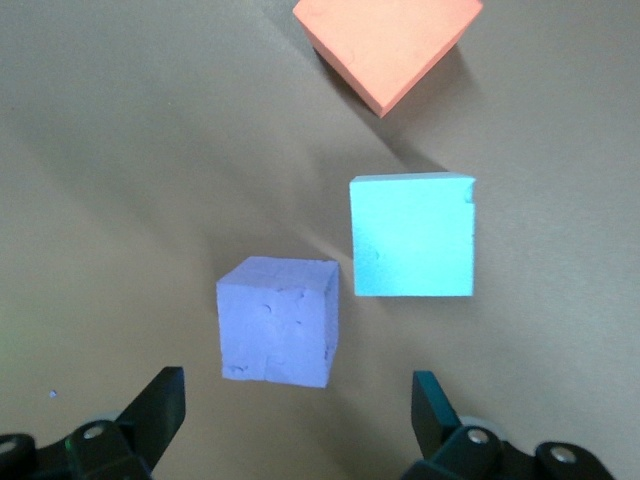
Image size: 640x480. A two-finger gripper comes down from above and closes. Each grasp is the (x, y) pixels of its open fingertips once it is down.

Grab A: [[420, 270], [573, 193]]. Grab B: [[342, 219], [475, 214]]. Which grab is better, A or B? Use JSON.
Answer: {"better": "B", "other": "finger_hits_object"}

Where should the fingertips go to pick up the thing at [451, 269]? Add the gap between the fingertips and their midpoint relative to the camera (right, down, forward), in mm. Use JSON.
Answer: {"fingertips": [[338, 229], [482, 227]], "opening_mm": 80, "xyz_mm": [48, -9, 217]}

